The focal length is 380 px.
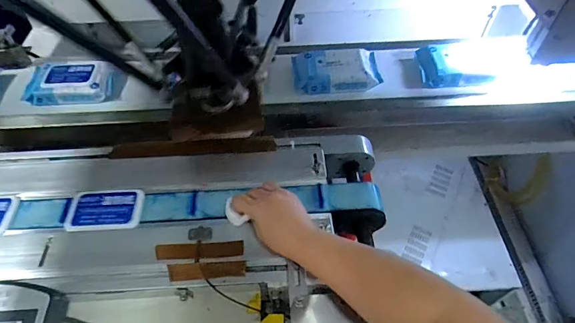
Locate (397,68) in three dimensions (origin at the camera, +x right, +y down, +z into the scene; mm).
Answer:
(247, -208, 844)

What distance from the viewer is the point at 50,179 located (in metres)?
0.624

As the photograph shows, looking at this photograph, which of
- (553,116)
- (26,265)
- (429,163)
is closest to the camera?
(26,265)

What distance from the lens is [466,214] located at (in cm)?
109.7

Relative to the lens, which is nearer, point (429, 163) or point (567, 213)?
point (567, 213)

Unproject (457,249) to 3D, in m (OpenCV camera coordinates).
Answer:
(0.476, 0.248, 1.057)

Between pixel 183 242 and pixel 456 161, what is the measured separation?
92.9cm

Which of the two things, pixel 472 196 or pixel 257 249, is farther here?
pixel 472 196

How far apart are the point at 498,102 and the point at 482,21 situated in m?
0.344

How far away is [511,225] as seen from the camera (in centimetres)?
121.5

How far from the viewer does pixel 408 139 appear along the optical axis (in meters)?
1.232

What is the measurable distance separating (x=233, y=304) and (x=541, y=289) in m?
1.003

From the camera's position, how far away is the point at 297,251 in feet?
1.562

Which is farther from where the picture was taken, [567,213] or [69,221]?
[567,213]

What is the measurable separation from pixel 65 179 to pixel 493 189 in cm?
123.2

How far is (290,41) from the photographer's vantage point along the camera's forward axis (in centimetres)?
122.5

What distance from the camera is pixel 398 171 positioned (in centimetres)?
120.7

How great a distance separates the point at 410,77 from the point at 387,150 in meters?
0.440

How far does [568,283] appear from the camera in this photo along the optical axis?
1.048 m

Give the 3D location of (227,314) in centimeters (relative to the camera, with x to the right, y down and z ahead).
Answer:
(-8.4, 21.2, 52.2)

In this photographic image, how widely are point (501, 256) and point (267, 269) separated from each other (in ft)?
2.590

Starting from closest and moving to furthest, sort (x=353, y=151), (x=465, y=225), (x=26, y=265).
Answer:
1. (x=26, y=265)
2. (x=353, y=151)
3. (x=465, y=225)

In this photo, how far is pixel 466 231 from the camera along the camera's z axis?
3.534 ft
